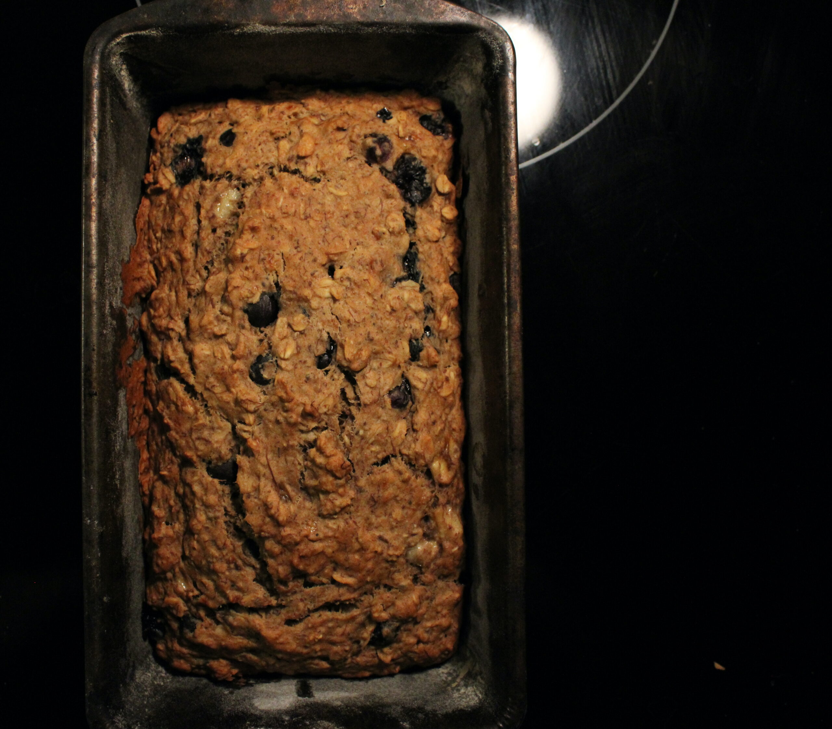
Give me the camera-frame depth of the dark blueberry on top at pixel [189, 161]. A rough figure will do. approximately 28 cm
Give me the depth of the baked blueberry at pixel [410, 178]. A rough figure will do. approximately 28 cm
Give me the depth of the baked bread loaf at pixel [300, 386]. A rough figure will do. approximately 27 cm
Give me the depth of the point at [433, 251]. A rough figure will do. approximately 28 cm
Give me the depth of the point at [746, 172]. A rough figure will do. approximately 34 cm
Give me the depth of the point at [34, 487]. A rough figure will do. approximately 32 cm
